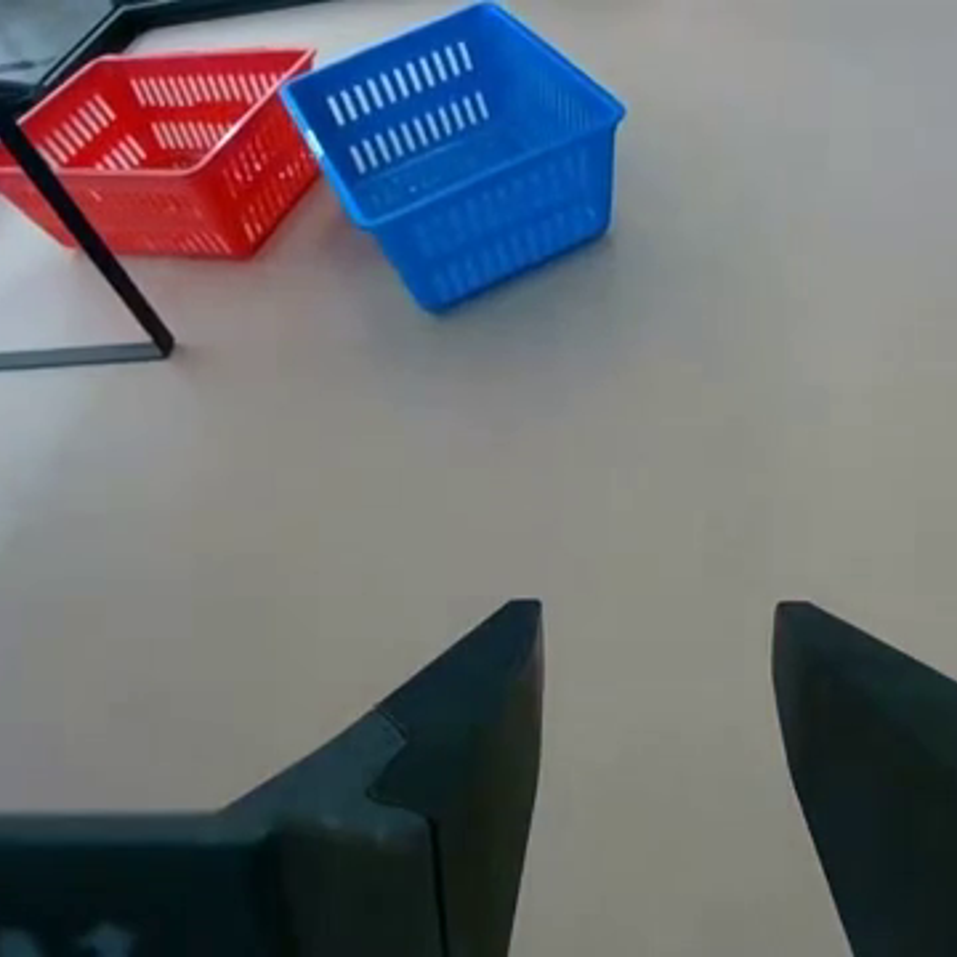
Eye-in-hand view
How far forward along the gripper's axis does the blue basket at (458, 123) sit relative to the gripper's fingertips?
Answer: about 38.8 cm
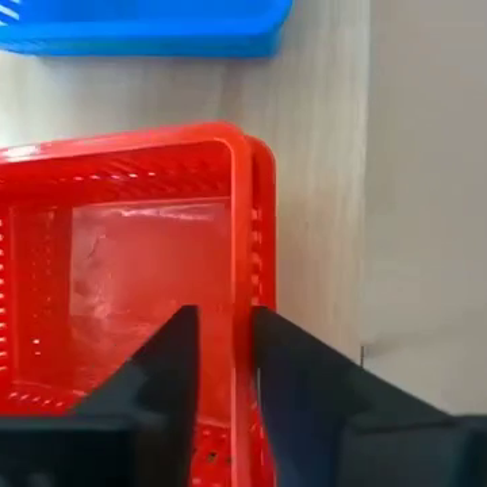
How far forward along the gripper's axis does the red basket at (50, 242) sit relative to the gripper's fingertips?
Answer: about 9.5 cm
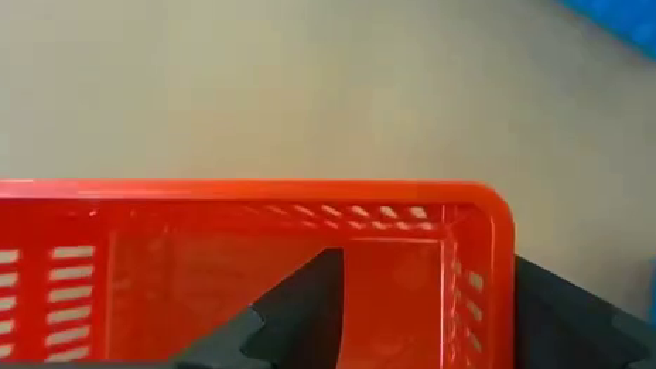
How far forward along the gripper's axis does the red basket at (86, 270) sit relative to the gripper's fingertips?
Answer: about 3.5 cm
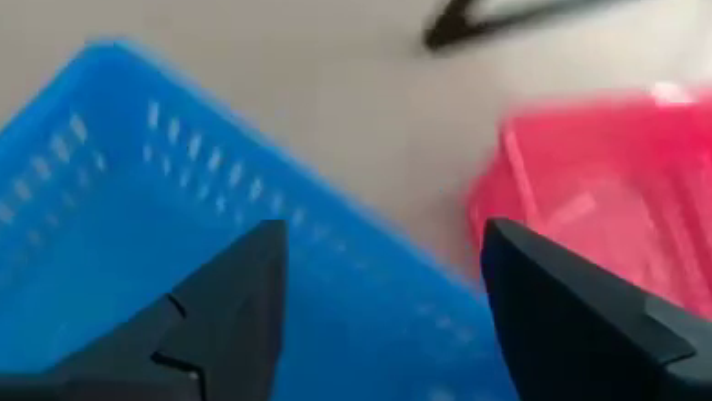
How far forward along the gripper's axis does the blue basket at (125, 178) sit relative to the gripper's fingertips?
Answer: about 8.0 cm
